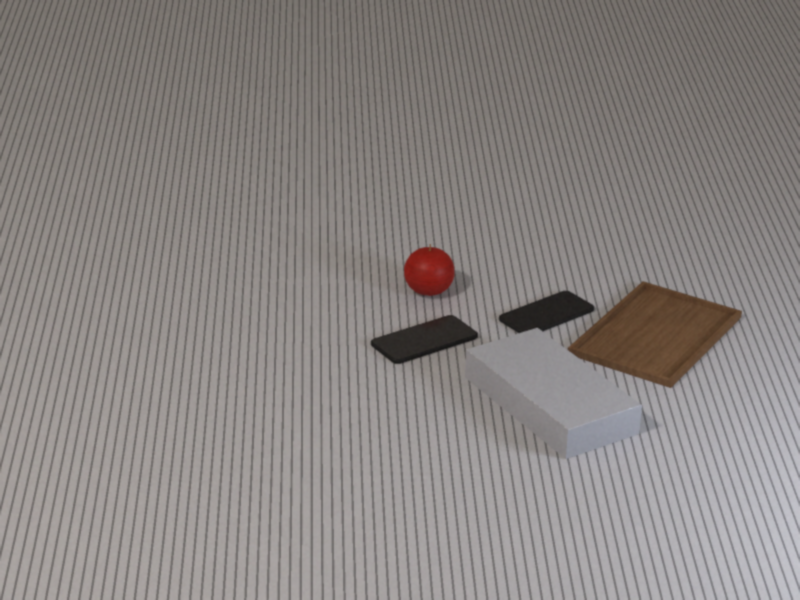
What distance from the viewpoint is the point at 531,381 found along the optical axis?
2.687 metres

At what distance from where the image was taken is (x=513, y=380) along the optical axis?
8.819 ft

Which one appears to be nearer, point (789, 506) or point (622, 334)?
point (789, 506)

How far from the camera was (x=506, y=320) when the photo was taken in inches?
114.64

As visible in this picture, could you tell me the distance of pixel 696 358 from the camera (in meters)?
2.828

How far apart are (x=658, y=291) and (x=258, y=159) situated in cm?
78.7

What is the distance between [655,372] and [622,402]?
0.172 metres

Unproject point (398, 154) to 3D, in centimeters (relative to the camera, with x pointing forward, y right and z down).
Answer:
(343.5, -0.3, -25.4)

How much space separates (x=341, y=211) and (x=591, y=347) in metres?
0.572

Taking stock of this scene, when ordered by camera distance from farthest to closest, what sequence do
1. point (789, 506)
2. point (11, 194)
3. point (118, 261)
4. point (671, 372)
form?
point (11, 194) → point (118, 261) → point (671, 372) → point (789, 506)

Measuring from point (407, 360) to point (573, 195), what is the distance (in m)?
0.624

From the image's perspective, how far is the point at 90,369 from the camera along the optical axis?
2779mm

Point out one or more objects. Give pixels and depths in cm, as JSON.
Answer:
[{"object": "tray", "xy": [655, 334], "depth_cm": 289.6}]

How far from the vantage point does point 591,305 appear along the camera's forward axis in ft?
9.704

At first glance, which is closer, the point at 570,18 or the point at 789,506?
the point at 789,506

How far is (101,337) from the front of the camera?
2858mm

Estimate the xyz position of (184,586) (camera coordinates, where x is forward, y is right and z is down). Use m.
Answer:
(2.347, -0.257, 0.341)

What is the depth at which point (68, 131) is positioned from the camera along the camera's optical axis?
348.9cm
